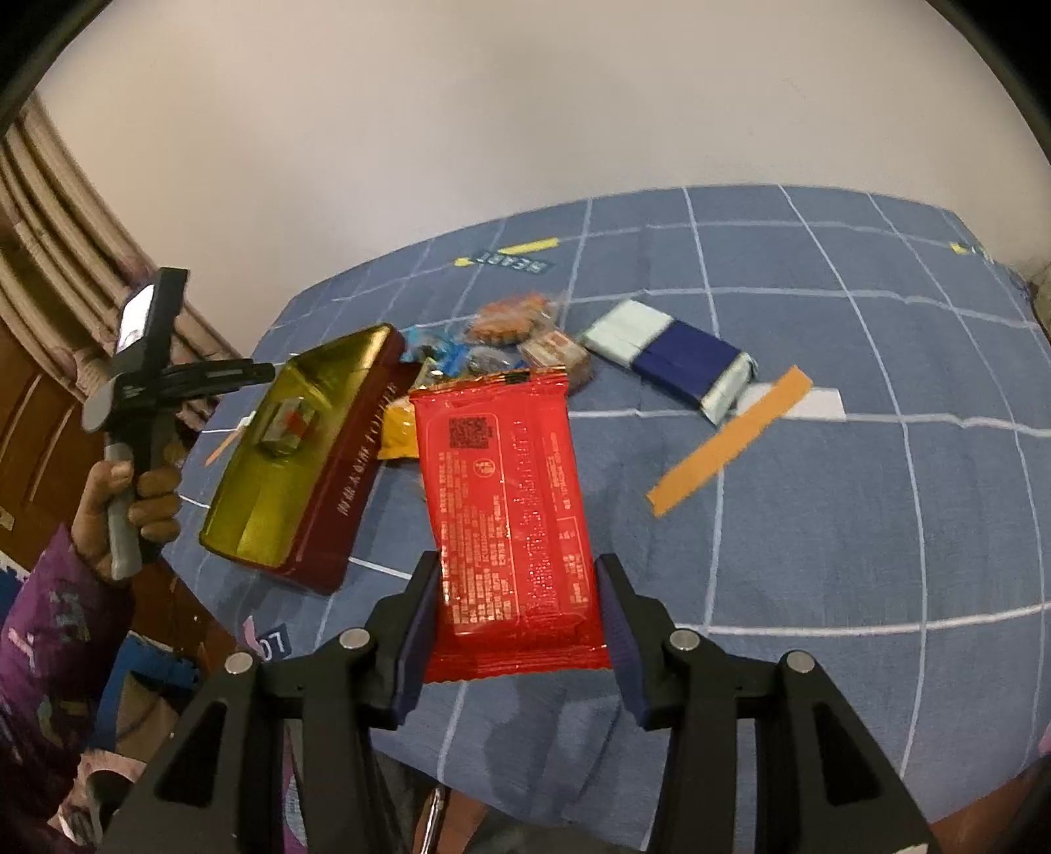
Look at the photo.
A grasp on the red snack packet requires a jaw opening of about 0.047 meters.
The depth of the red snack packet is 0.112 meters.
Measured from the camera, the blue checked cloth is 0.153 meters away.
The actual distance between the blue checked cloth at (826, 556) and the red snack packet at (519, 597) is close to 0.159 meters.
